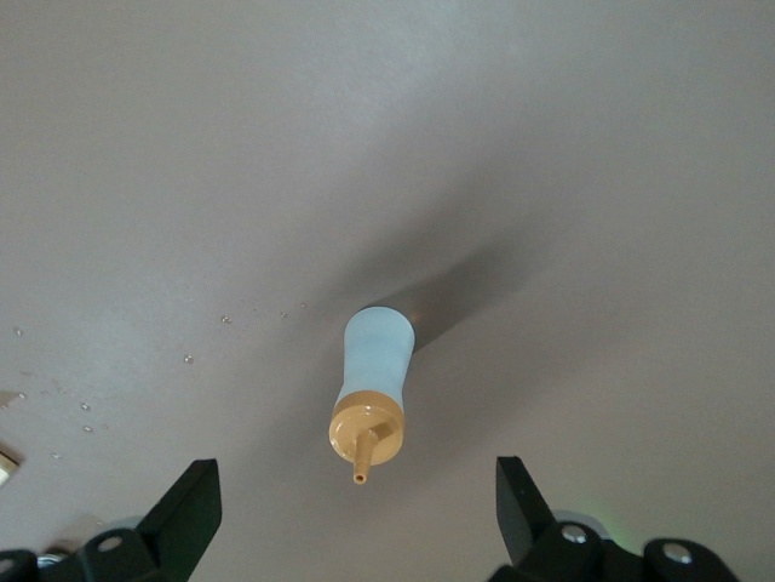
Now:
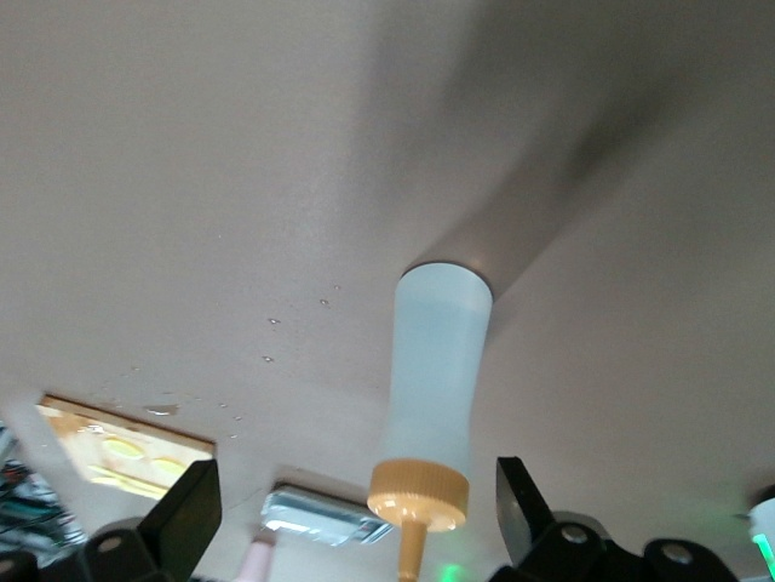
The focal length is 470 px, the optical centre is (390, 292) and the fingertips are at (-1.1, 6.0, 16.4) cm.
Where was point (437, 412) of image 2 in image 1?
[387, 377]
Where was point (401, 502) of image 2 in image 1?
[367, 413]
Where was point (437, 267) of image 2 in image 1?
[387, 310]
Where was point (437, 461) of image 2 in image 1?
[390, 396]
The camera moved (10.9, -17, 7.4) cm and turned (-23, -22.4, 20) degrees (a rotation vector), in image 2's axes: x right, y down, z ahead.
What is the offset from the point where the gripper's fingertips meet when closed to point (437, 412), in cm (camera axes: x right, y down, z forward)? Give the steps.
Match in image 1: (387, 377)
Lens distortion: small
Without the rotation = (387, 377) rotated by (23, 22.4, -20) degrees = (578, 146)
Parallax in y = 146 - 412 = -266 px
Pixels from centre = 146 - 292 = -146 px
Depth = (focal length * move down - pixels from centre * move ahead) / parallax = (470 * (-17) - (-146) * 7.4) / (-266) = (-7990 - (-1080.4)) / (-266) = -6909.6 / (-266) = 26.0 cm
Right of the camera = (x - centre x) * depth / focal length = (437 - 390) * 26.0 / 470 = 2.6 cm
Down from the camera = (y - centre y) * depth / focal length = (412 - 292) * 26.0 / 470 = 6.6 cm
Offset = (right, down, depth) - fingertips = (2.6, 6.6, 26.0) - (-1.1, 6.0, 16.4) = (3.7, 0.6, 9.6) cm
Between the fingers? no
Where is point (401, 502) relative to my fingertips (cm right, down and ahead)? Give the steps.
Match in image 1: (367, 413)
Lens distortion: small
Without the rotation = (367, 413) rotated by (23, 22.4, -20) degrees = (566, 191)
Parallax in y = 191 - 502 = -311 px
Pixels from centre = 191 - 292 = -101 px
Depth = (focal length * move down - pixels from centre * move ahead) / parallax = (470 * (-17) - (-101) * 7.4) / (-311) = (-7990 - (-747.4)) / (-311) = -7242.6 / (-311) = 23.3 cm
Right of the camera = (x - centre x) * depth / focal length = (401 - 390) * 23.3 / 470 = 0.5 cm
Down from the camera = (y - centre y) * depth / focal length = (502 - 292) * 23.3 / 470 = 10.4 cm
Offset = (right, down, depth) - fingertips = (0.5, 10.4, 23.3) - (-1.1, 6.0, 16.4) = (1.6, 4.4, 6.9) cm
Between the fingers? no
